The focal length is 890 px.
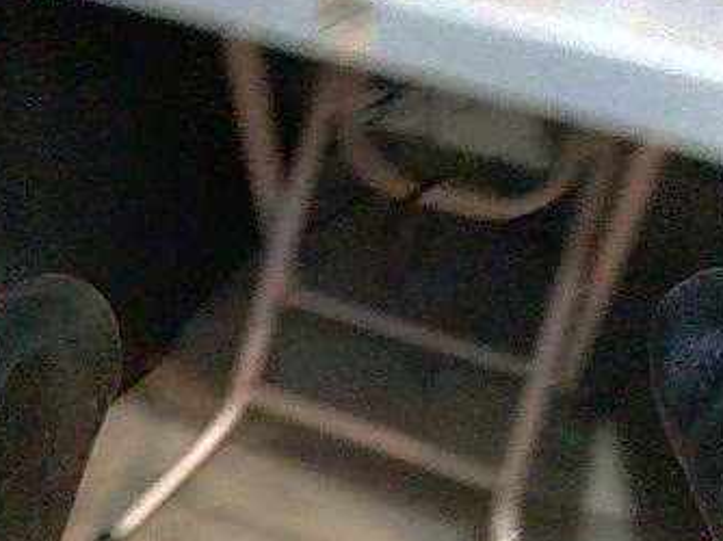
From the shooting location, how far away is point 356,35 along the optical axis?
48.0 cm

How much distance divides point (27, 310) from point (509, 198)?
0.880m

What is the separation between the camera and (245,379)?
41.33 inches

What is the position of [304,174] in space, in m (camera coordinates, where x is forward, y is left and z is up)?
(0.964, 0.063, 0.105)

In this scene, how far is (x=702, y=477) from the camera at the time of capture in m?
0.092

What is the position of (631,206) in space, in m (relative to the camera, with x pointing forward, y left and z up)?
(0.829, -0.249, 0.059)

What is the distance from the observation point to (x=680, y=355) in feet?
0.317

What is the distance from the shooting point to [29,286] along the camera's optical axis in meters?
0.090

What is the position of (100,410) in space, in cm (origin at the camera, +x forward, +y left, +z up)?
(9.6, 2.9, -1.5)

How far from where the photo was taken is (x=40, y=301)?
0.086 meters

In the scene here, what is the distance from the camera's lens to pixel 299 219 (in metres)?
0.997

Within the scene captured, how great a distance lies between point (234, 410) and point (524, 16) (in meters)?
0.708

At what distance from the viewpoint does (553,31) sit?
450mm

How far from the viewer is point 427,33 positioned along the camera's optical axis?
46.8cm

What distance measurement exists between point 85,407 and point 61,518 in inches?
0.44
